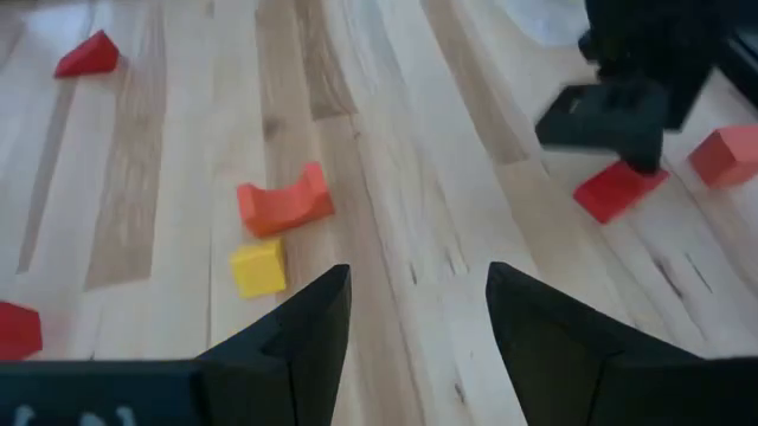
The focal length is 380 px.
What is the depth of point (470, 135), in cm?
31.8
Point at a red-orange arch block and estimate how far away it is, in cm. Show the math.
Position in the image: (277, 208)
Edge pixels: (241, 214), (327, 187)
Apparent size = √((327 - 241)² + (214 - 187)²) = 90 px
Physical size ≈ 6.1 cm
Distance from the camera = focal length · physical size / apparent size = 380 · 6.1 / 90 = 25.8 cm
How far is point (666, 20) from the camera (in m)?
0.20
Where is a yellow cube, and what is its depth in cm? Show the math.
Position in the image: (256, 260)
Edge pixels: (234, 275), (283, 264)
Apparent size = √((283 - 234)² + (275 - 264)²) = 50 px
Physical size ≈ 3.4 cm
Distance from the camera = focal length · physical size / apparent size = 380 · 3.4 / 50 = 25.8 cm
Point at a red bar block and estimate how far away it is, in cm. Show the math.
Position in the image: (725, 157)
Edge pixels: (723, 128), (723, 187)
Apparent size = 187 - 128 = 59 px
Physical size ≈ 4.3 cm
Distance from the camera = focal length · physical size / apparent size = 380 · 4.3 / 59 = 27.7 cm
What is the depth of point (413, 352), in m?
0.24
